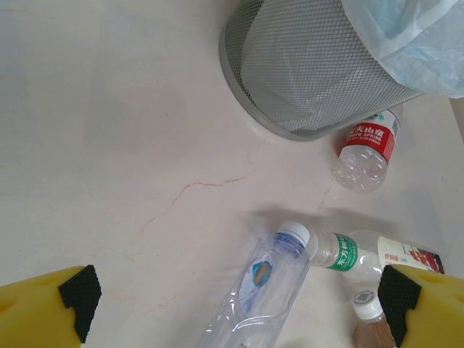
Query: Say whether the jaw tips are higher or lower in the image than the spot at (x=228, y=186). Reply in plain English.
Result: The jaw tips are lower in the image.
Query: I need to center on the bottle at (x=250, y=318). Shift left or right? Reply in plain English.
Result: With respect to the fingers, the bottle at (x=250, y=318) is located on the right.
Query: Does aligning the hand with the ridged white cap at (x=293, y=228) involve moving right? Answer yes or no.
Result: Yes
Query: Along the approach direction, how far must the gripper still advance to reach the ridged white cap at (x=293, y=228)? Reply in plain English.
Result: In the pointing direction, the distance still to close between the jaws and the ridged white cap at (x=293, y=228) is 16.8 centimetres.
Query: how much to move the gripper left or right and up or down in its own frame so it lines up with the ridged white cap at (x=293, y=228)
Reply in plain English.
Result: The sideways and vertical offset from the gripper's axis to the ridged white cap at (x=293, y=228) is 6.0 centimetres to the right and 10.4 centimetres down.
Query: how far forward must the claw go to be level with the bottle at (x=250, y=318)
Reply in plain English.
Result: In the pointing direction, the distance still to close between the jaws and the bottle at (x=250, y=318) is 12.1 centimetres.
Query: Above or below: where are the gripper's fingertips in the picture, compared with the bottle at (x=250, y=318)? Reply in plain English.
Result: The gripper's fingertips appear above the bottle at (x=250, y=318) in the picture.
